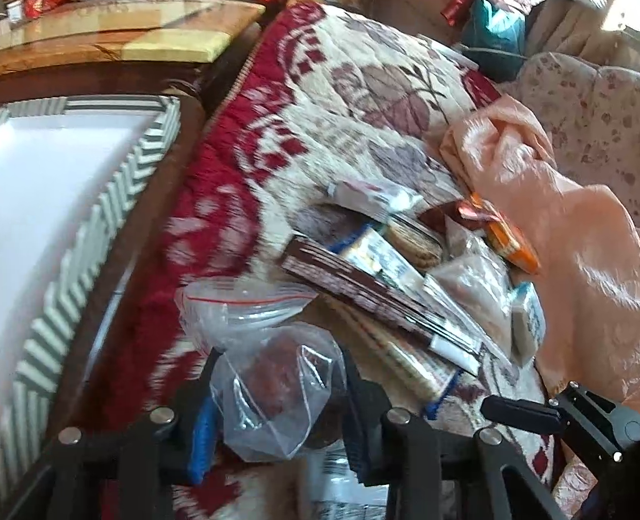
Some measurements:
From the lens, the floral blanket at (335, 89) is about 43cm away.
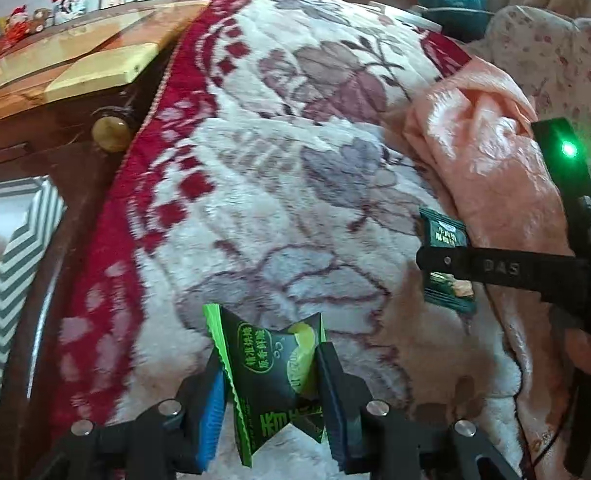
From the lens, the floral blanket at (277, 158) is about 26cm away.
